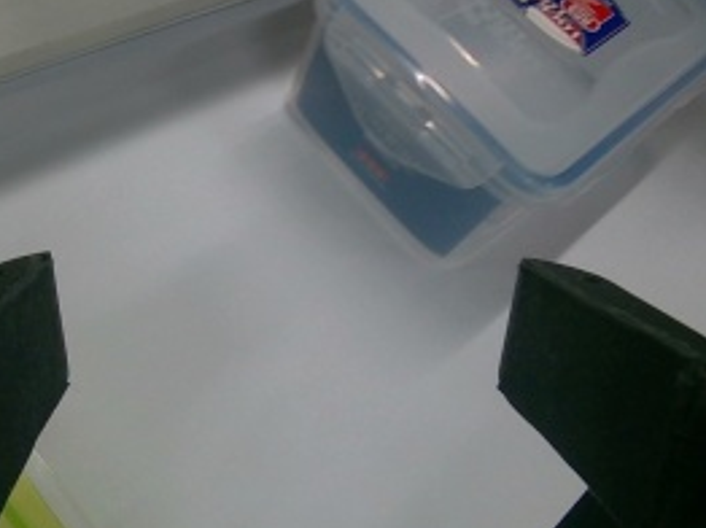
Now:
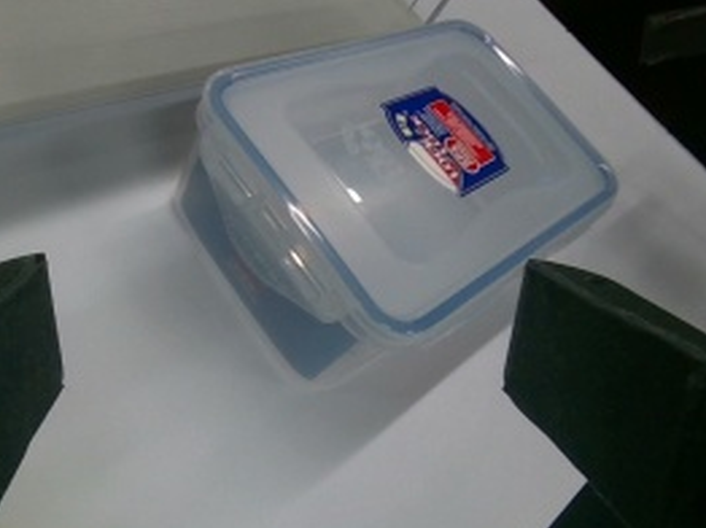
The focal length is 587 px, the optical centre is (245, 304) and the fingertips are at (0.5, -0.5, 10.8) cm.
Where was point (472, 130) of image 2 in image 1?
out of view
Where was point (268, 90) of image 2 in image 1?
out of view
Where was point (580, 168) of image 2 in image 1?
[703, 15]
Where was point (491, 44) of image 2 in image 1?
out of view
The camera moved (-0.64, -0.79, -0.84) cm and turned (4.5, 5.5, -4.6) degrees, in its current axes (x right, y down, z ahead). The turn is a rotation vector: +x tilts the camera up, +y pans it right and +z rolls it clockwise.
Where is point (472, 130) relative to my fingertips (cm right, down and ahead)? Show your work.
Match in image 1: out of view, so can't triangulate
Depth ≈ 25.4 cm
Right of the camera = (x - centre x) * depth / focal length = (472 - 245) * 25.4 / 587 = 9.8 cm
Down from the camera = (y - centre y) * depth / focal length = (130 - 304) * 25.4 / 587 = -7.5 cm
Offset = (right, down, depth) - fingertips = (9.8, -7.5, 25.4) - (0.5, -0.5, 10.8) = (9.3, -7.0, 14.6) cm
Between the fingers? no
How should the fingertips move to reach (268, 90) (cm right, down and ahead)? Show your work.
Match in image 1: out of view, so can't triangulate
Depth ≈ 22.1 cm
Right of the camera = (x - centre x) * depth / focal length = (268 - 245) * 22.1 / 587 = 0.9 cm
Down from the camera = (y - centre y) * depth / focal length = (90 - 304) * 22.1 / 587 = -8.1 cm
Offset = (right, down, depth) - fingertips = (0.9, -8.1, 22.1) - (0.5, -0.5, 10.8) = (0.4, -7.6, 11.3) cm
Between the fingers? no
